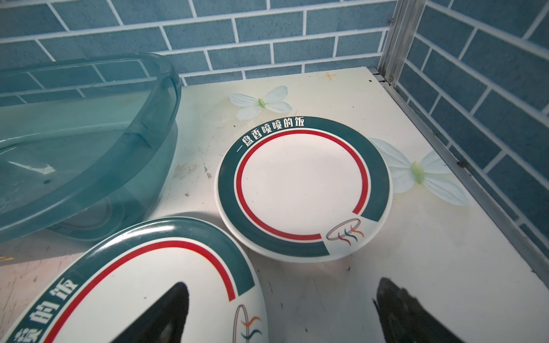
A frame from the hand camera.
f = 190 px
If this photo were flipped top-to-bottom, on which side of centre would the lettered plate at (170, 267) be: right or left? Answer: Left
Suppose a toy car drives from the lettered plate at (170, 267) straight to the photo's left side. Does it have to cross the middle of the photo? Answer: No
